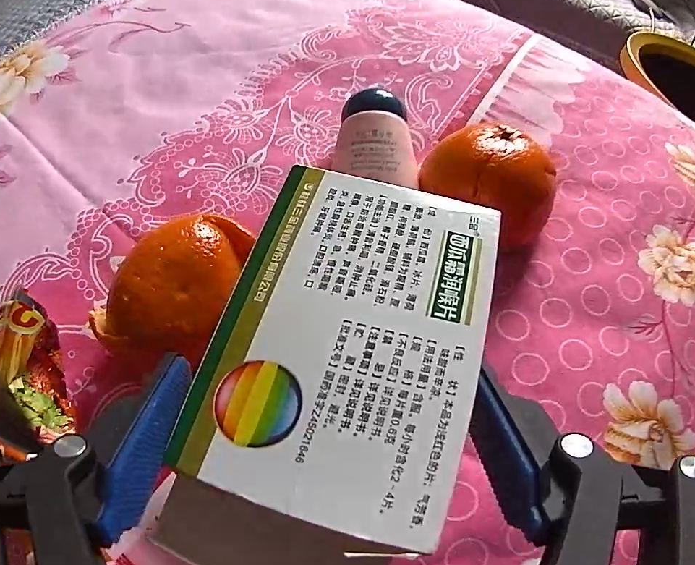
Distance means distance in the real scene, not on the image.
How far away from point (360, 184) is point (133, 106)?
0.20 meters

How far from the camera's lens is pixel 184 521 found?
0.09 meters

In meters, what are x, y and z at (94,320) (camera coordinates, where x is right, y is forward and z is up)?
(-0.092, 0.144, -0.016)

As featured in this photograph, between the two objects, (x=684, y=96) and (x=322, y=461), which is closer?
(x=322, y=461)

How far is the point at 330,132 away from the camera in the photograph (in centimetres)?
22.8

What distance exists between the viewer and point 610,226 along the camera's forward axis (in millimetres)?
191

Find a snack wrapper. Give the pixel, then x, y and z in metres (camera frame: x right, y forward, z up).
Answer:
(15, 377), at (-0.105, 0.111, -0.034)

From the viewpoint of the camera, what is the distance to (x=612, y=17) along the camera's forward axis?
0.66 metres

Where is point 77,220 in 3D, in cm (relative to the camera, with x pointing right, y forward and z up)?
(-13.6, 19.2, 2.9)

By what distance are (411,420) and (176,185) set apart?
16.8cm

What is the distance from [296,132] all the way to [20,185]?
0.17 metres

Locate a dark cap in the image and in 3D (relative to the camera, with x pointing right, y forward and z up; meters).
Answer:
[375, 101], at (0.014, 0.199, 0.085)

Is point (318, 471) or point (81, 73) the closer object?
point (318, 471)

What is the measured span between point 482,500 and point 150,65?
1.053ft

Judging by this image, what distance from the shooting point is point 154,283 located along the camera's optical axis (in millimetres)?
142

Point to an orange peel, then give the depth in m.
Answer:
[174, 283], 0.144 m

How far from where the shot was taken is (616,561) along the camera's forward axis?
0.12 m

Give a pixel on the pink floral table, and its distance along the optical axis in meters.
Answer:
(651, 349), 0.158 meters

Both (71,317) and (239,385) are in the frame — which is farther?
(71,317)

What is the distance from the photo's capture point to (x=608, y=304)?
17.1 cm

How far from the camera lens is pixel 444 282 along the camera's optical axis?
0.11 meters
